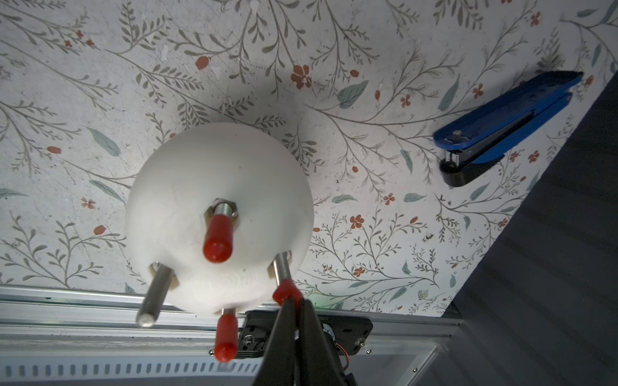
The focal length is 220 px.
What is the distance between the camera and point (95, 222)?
193mm

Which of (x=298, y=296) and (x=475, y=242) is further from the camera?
(x=475, y=242)

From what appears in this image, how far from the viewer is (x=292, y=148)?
20.9 cm

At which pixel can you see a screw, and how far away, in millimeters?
(281, 266), 109 millimeters

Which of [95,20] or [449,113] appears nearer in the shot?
[95,20]

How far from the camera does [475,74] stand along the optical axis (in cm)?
22.3

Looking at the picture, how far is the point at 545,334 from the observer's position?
1.062ft

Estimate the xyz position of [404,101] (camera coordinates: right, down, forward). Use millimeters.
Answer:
(105, -82, 217)

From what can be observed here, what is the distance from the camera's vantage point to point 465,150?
228 mm

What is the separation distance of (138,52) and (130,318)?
253 millimetres

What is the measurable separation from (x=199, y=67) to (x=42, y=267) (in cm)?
22.3

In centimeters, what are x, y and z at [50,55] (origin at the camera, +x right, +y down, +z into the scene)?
(-16.9, -8.5, 14.6)

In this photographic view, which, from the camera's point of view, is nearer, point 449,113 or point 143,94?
point 143,94

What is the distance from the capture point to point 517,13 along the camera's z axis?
0.686 feet

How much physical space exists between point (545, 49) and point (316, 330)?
352mm

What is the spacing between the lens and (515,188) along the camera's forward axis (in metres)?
0.30

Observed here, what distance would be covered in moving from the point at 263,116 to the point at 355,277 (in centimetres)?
23.1

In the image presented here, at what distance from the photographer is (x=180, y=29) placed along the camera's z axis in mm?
157

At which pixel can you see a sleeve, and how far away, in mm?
(284,292), 96 mm
